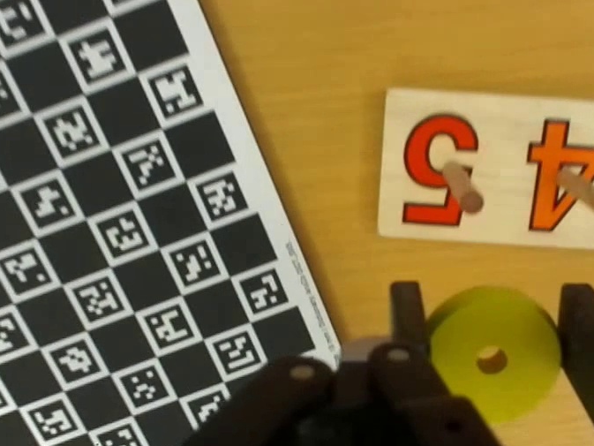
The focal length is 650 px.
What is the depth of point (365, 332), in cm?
26.8
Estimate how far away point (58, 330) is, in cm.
25.1
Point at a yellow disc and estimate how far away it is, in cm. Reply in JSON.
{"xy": [497, 352], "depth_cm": 17.0}
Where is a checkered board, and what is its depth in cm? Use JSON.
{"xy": [61, 288], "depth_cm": 24.6}
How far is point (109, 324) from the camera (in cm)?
25.2
